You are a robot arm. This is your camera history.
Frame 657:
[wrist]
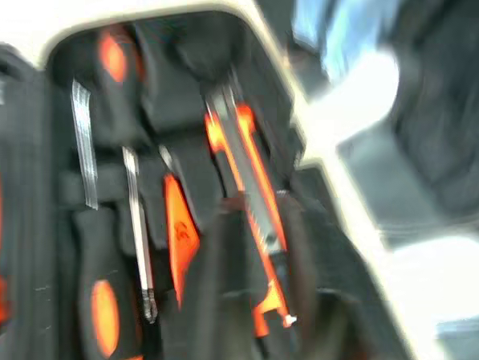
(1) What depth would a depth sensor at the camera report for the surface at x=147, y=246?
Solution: 160 millimetres.
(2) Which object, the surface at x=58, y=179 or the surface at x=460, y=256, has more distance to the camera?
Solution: The surface at x=460, y=256.
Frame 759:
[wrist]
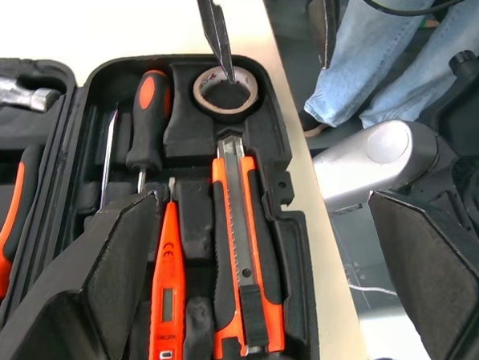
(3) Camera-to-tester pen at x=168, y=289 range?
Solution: 167 millimetres.
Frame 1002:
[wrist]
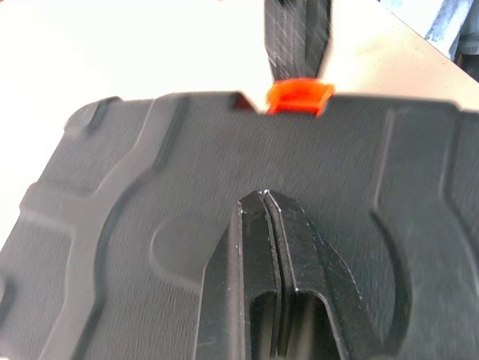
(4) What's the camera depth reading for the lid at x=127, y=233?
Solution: 132 millimetres.
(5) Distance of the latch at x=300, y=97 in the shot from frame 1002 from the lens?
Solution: 124 millimetres.
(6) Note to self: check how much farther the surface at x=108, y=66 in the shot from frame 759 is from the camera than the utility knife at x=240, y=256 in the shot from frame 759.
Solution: 67 millimetres.
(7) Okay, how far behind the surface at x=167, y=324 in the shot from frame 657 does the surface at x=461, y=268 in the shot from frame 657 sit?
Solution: 160 millimetres.
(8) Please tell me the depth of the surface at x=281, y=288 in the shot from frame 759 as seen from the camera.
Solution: 172 millimetres.
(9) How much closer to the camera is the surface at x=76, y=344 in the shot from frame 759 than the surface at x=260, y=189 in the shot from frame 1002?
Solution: 59 millimetres.
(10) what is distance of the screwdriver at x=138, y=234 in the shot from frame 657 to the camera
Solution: 162 millimetres.
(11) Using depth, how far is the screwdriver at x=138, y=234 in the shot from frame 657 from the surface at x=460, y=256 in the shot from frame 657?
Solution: 316 millimetres.
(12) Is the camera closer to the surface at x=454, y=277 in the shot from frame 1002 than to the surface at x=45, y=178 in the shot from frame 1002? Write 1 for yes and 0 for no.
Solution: 1
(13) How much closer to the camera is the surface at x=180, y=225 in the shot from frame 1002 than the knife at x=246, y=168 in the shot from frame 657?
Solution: 56 millimetres.
